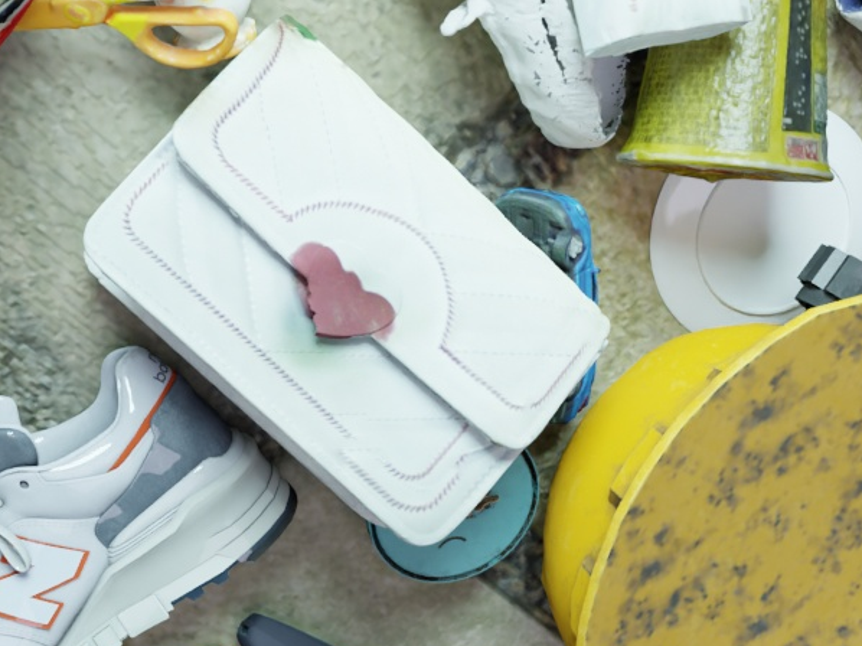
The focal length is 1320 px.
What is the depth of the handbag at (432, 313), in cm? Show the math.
Endpoints: (174, 122), (533, 444)
Physical size ≈ 20.6 cm
Size in pixels = √((533 - 174)² + (444 - 122)²) = 482 px
Distance from the camera = focal length × physical size / size in pixels = 1320 × 20.6 / 482 = 56.4 cm
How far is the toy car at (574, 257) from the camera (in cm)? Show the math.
Endpoints: (519, 187), (582, 411)
Physical size ≈ 11.5 cm
Size in pixels = √((582 - 519)² + (411 - 187)²) = 233 px
Distance from the camera = focal length × physical size / size in pixels = 1320 × 11.5 / 233 = 65.2 cm
